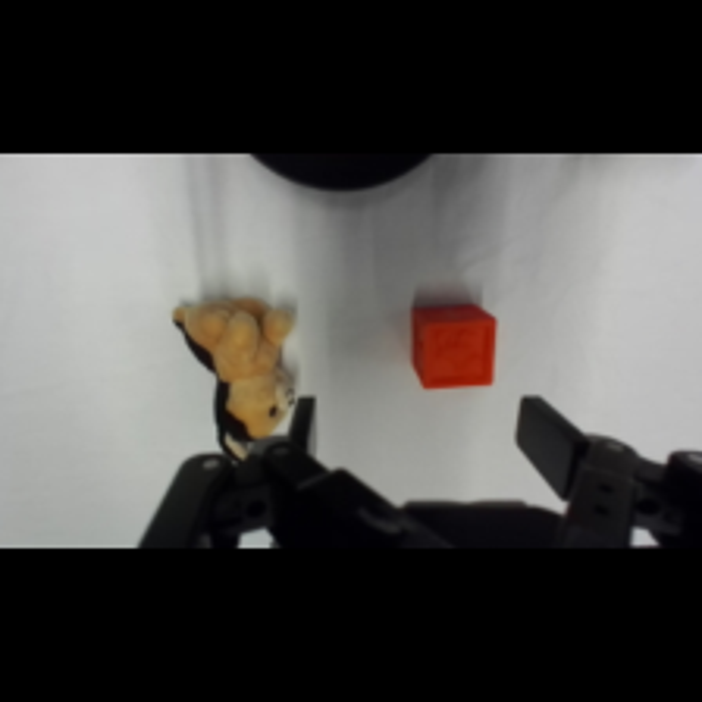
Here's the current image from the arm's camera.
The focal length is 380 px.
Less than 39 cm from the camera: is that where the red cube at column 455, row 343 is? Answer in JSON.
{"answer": true}
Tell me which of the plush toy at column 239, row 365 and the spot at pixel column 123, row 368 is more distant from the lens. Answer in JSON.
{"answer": "spot at pixel column 123, row 368"}
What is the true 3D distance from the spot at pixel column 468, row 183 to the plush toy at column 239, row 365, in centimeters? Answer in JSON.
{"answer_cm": 23.0}
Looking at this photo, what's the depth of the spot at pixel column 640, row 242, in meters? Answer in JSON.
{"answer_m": 0.314}
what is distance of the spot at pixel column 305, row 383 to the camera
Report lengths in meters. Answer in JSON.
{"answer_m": 0.357}
